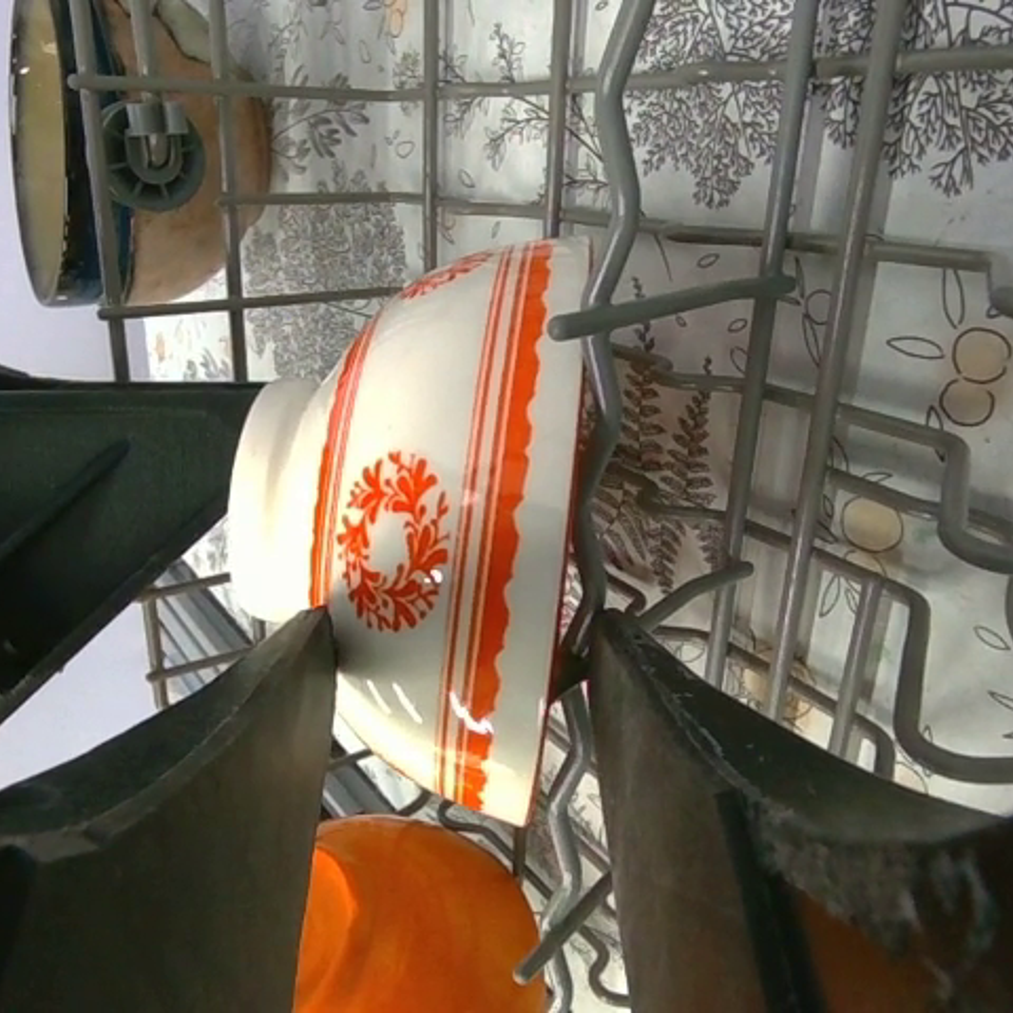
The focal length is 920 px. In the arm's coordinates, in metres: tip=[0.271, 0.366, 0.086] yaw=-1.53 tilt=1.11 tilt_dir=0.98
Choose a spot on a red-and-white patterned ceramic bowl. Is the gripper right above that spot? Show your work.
Red-and-white patterned ceramic bowl: pixel (402, 473)
Spot straight below the gripper: (459, 628)
Offset right in the image ≈ 0.000 m
Offset up in the image ≈ 0.028 m
Image right, in the arm's axes = (cos(yaw), sin(yaw)) = (cos(-1.53), sin(-1.53)) = (0.041, -0.999)
Image up, in the arm's axes = (-sin(yaw), cos(yaw)) = (0.999, 0.041)
Move = offset right · image right + offset up · image up = 0.000 · (0.041, -0.999) + 0.028 · (0.999, 0.041) = (0.028, 0.001) m
Goal = tip + move = (0.271, 0.366) + (0.028, 0.001) = (0.299, 0.367) m
Distance to move = √(0.028² + 0.001²) = 0.028 m
Lined up (within 0.02 m)? 0.028 ≥ 0.02, so no
